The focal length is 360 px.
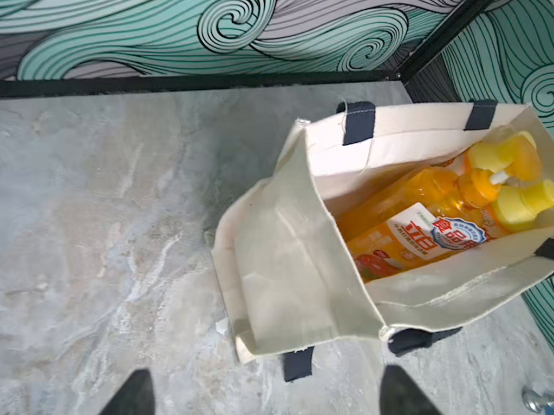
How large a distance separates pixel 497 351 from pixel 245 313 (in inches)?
17.68

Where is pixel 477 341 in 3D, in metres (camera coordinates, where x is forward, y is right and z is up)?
(0.607, 0.317, -0.196)

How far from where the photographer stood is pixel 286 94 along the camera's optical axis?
0.62 meters

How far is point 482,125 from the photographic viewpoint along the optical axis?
1.347 feet

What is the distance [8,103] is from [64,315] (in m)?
0.24

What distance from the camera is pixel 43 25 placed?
393 mm

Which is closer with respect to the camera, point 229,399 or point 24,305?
point 24,305

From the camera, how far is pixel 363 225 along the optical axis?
0.47 metres

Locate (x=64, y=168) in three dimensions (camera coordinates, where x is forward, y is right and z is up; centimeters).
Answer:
(41.1, -24.5, 4.4)

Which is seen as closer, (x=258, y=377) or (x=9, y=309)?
(x=9, y=309)

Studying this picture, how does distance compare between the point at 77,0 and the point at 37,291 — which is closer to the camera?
the point at 37,291

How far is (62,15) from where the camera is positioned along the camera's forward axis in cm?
39.2

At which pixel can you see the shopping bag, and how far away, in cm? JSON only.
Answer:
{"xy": [288, 269], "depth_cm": 30.9}

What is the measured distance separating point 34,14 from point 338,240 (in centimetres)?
40.2

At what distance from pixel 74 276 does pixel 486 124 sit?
475 mm

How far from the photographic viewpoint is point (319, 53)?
2.190 ft

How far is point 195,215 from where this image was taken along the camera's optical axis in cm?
46.5

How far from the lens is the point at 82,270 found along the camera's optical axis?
38.6 centimetres
